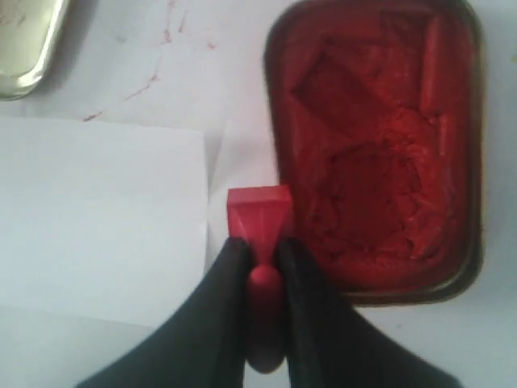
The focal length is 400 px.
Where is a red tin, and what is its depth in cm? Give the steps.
Position in the image: (371, 154)
Edges: (276, 153), (481, 153)
Size in the image = 481 - 276 = 205 px
True size: about 8.5 cm
Depth = focal length * true size / size in the image = 400 * 8.5 / 205 = 16.6 cm
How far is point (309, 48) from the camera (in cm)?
16.0
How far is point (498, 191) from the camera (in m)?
0.181
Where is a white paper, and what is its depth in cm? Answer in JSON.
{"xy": [98, 210], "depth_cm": 20.0}
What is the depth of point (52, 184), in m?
0.199
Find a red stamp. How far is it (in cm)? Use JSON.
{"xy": [258, 212], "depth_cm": 11.3}
